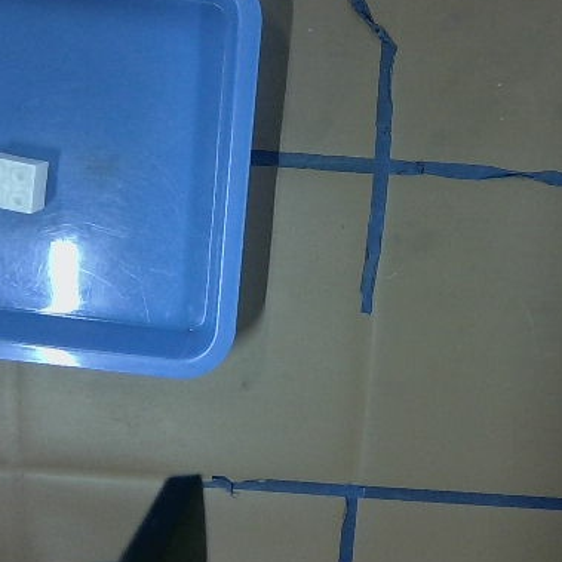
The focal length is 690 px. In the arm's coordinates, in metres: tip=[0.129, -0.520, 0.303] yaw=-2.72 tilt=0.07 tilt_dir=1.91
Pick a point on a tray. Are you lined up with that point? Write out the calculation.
Tray: pixel (106, 60)
Where the gripper would land: (380, 249)
Error right in the picture ≈ -0.172 m
Error up in the picture ≈ 0.127 m
Picture right, in the arm's axes = (cos(yaw), sin(yaw)) = (cos(-2.72), sin(-2.72)) = (-0.912, -0.409)
Picture up, in the arm's axes = (-sin(yaw), cos(yaw)) = (0.409, -0.912)
Move = error right * picture right + error up * picture up = -0.172 * (-0.912, -0.409) + 0.127 * (0.409, -0.912) = (0.209, -0.045) m
Target = tip + move = (0.129, -0.520) + (0.209, -0.045) = (0.338, -0.565) m
Distance to move = sqrt(0.209^2 + (-0.045)^2) = 0.214 m
Lined up (within 0.02 m)? 0.214 >= 0.02, so no
